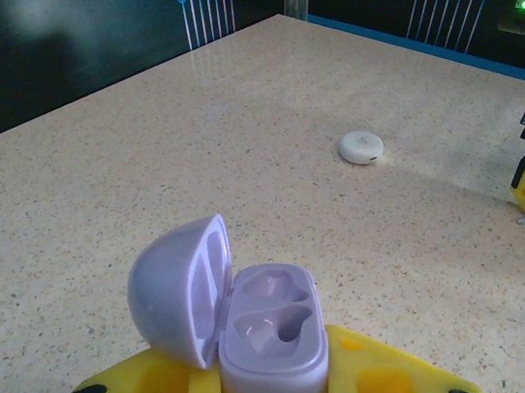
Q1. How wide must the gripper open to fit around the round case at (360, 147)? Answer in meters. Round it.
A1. Best guess: 0.05 meters.

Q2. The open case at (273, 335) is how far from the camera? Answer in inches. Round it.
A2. Close to 3 inches.

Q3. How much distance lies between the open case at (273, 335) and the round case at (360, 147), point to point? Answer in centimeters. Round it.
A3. Best guess: 37 centimeters.

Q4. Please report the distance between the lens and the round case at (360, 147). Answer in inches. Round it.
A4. Its depth is about 17 inches.

